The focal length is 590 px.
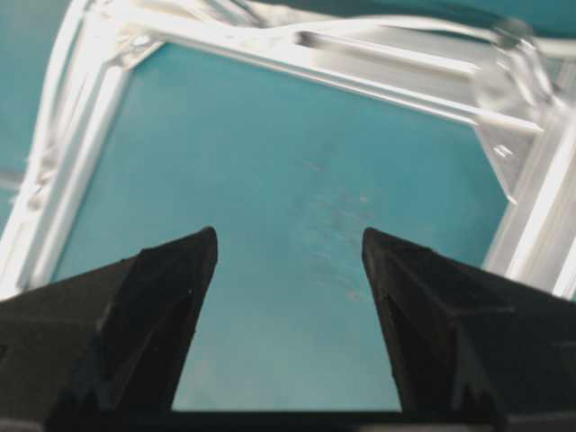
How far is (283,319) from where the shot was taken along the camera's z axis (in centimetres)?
31.8

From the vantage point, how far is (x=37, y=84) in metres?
0.50

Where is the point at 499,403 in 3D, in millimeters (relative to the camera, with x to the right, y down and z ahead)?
(25, 21, 68)

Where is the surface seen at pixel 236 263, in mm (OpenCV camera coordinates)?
(-28, 23, 345)

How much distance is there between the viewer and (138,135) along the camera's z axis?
0.42 m

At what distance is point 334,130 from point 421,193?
0.07 metres

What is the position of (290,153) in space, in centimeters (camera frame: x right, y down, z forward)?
(0.3, -4.1, 33.5)

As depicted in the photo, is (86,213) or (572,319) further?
(86,213)

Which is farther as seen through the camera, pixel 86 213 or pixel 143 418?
pixel 86 213

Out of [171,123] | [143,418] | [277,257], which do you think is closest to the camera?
[143,418]

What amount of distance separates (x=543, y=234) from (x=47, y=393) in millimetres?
207

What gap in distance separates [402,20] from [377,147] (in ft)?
0.21

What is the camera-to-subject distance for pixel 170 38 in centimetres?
39.0

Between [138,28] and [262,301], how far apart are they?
0.690ft

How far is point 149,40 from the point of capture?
406mm

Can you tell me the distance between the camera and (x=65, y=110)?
0.41 m

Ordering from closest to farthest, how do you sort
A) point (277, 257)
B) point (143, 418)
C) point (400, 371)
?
point (143, 418), point (400, 371), point (277, 257)

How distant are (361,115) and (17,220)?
0.874 ft

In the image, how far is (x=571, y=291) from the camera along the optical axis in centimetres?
23.3

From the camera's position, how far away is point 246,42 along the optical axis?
0.33 m

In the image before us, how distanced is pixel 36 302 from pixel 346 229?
228 mm

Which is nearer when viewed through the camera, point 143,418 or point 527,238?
point 143,418

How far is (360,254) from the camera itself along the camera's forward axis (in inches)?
11.74
